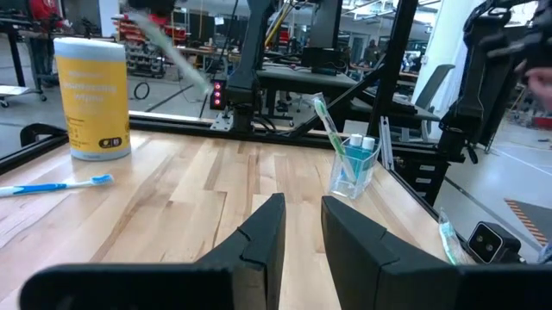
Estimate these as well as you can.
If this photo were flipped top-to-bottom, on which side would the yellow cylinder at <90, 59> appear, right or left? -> left
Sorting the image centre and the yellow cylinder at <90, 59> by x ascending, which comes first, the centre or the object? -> the object
